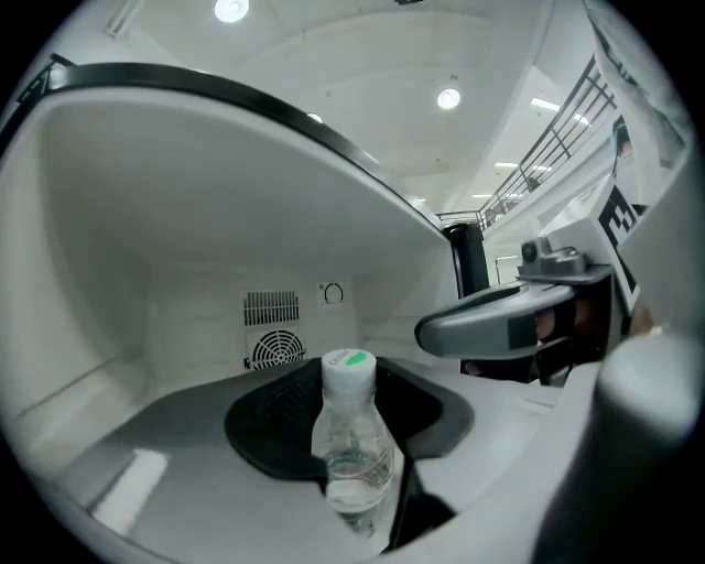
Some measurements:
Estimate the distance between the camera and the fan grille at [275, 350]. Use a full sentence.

Looking through the camera, the fan grille at [275, 350] is about 22.5 cm away.

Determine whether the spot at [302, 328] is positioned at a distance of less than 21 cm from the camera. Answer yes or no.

no

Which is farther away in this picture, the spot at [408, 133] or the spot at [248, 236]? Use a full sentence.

Seen from the camera, of the spot at [408, 133] and the spot at [248, 236] the further one is the spot at [408, 133].

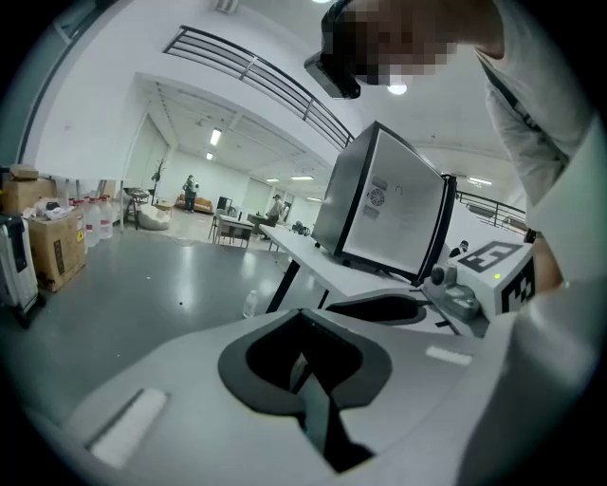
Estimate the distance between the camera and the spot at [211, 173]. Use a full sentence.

Looking through the camera, the spot at [211, 173] is about 547.0 cm away.

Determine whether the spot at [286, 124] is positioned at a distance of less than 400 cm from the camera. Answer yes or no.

yes

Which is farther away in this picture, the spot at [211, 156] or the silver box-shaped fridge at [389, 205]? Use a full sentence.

Seen from the camera, of the spot at [211, 156] and the silver box-shaped fridge at [389, 205] the further one is the spot at [211, 156].

